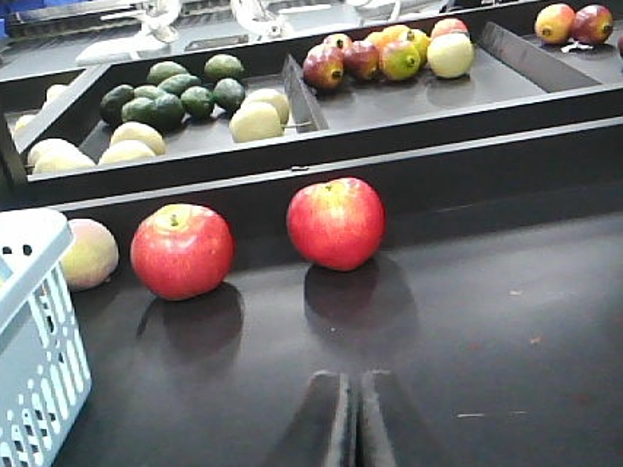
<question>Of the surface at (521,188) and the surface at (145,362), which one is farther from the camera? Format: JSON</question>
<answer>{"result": "surface at (521,188)"}</answer>
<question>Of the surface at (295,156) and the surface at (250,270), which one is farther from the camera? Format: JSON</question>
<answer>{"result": "surface at (295,156)"}</answer>
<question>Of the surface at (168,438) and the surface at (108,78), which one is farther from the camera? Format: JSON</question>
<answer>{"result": "surface at (108,78)"}</answer>
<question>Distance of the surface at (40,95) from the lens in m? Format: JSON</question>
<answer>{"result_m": 1.627}</answer>
